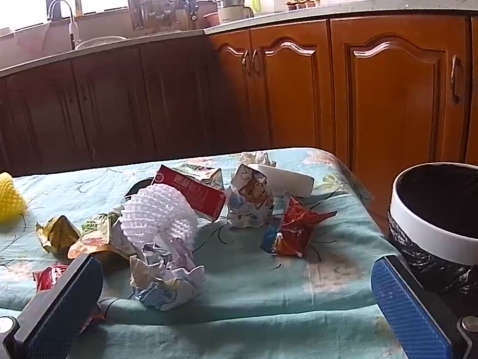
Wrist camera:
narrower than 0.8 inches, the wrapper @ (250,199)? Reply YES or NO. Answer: NO.
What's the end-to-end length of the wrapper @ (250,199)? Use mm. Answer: around 69 millimetres
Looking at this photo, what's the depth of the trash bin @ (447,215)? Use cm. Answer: I'd estimate 40.0 centimetres.
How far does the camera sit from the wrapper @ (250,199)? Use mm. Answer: It's about 351 millimetres away.
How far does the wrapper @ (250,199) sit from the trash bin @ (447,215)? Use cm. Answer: About 30.3 centimetres apart.
